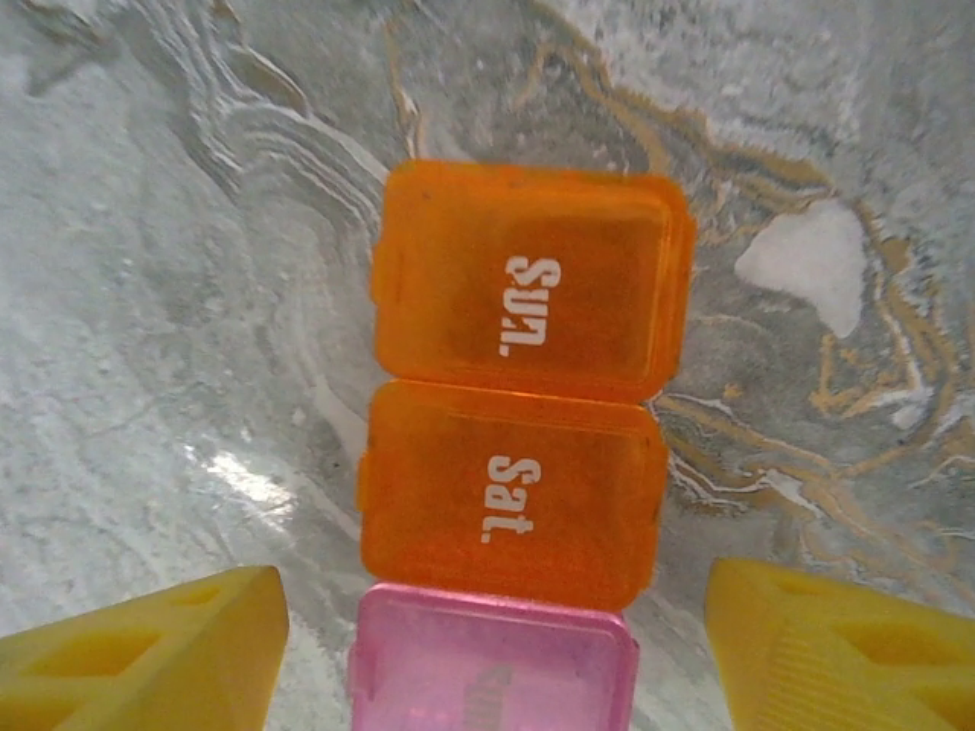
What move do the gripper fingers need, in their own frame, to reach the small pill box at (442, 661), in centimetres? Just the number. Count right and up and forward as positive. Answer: [-0.8, -0.8, -0.6]
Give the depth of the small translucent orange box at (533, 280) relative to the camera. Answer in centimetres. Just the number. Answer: 7.7
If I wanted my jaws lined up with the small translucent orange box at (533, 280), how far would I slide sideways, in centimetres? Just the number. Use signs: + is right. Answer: 0.5
